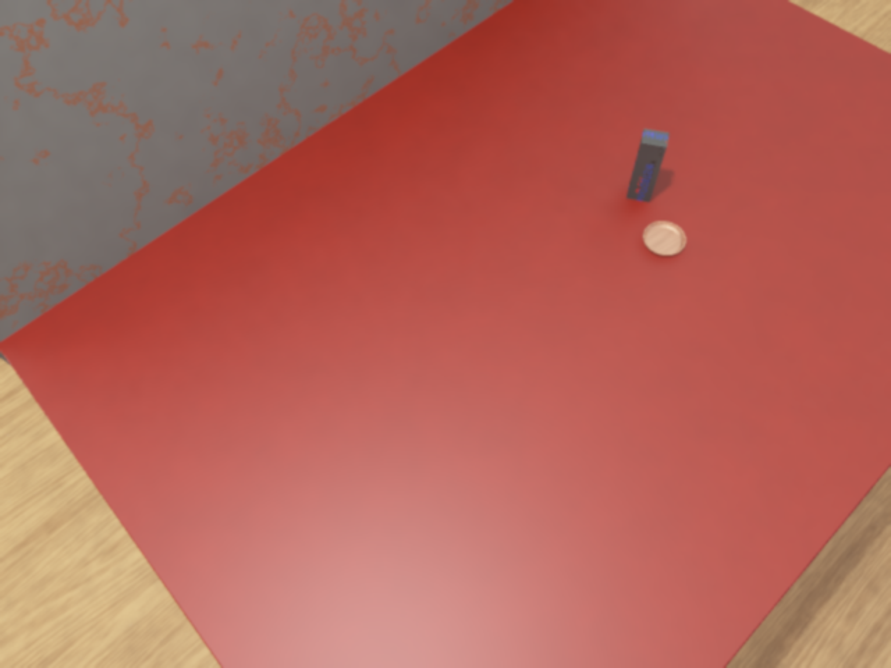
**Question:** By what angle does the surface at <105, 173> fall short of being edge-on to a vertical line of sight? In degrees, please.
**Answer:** about 0 degrees

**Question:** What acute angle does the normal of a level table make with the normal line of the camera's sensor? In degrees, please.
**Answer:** about 29 degrees

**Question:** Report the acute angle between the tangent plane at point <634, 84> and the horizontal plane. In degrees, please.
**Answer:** about 0 degrees

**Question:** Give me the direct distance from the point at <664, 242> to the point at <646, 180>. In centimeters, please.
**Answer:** about 10 cm

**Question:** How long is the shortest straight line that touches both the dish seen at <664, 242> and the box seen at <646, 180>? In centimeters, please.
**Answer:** about 4 cm

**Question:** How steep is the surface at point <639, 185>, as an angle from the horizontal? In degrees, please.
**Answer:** about 90 degrees

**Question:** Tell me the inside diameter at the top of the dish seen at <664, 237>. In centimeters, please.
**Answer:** about 6 cm

